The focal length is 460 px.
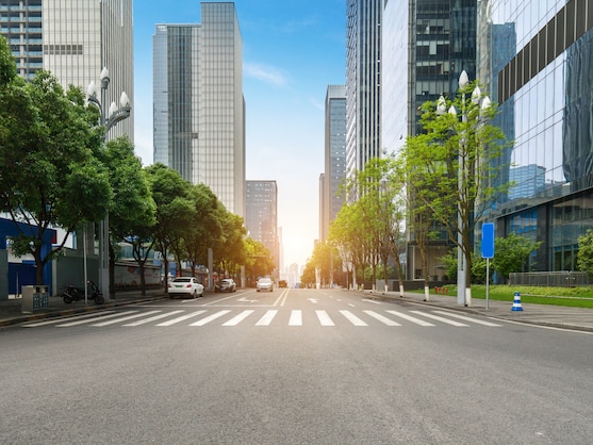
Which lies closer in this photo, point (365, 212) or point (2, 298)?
point (2, 298)

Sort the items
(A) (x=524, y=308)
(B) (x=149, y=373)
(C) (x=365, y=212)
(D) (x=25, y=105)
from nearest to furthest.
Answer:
(B) (x=149, y=373) < (D) (x=25, y=105) < (A) (x=524, y=308) < (C) (x=365, y=212)

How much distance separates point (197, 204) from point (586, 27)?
3102cm

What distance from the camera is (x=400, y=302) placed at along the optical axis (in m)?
28.3

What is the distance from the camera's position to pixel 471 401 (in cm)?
521

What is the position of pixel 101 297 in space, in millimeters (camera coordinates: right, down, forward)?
(-9849, 3795, 23260)

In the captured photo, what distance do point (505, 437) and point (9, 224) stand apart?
32.9m

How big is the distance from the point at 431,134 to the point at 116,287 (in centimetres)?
3348

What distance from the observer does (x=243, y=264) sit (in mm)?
79308

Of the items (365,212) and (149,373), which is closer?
(149,373)

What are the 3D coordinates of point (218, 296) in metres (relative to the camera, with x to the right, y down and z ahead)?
(-6.27, 5.96, 37.22)

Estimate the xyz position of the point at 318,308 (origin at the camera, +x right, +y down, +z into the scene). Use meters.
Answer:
(1.02, 3.94, 21.31)

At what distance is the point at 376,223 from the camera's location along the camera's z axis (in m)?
38.1

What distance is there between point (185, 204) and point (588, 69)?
2929 centimetres

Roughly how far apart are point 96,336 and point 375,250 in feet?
125

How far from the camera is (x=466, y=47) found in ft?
216

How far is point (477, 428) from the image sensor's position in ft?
14.1

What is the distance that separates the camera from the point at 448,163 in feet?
75.4

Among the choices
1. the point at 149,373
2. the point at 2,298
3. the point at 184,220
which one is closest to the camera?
the point at 149,373

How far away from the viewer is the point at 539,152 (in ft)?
125

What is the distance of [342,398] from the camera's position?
5309 mm

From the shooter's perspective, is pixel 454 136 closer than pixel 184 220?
Yes

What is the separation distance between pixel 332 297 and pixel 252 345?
26.5 metres
